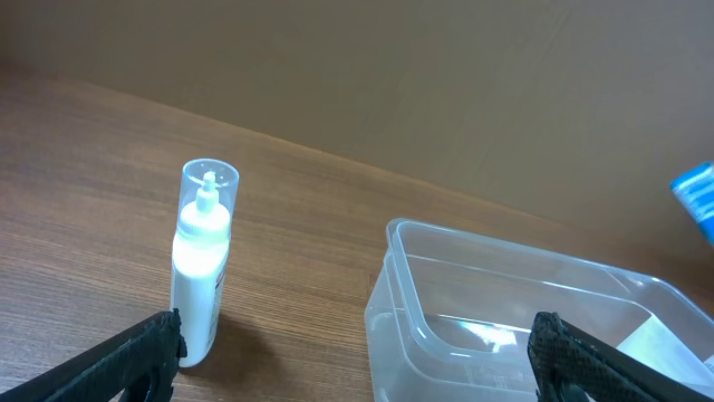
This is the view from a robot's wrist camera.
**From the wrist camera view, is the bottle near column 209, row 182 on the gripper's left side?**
Yes

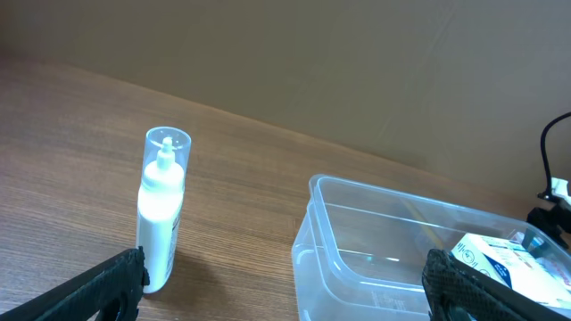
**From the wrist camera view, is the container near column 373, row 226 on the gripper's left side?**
No

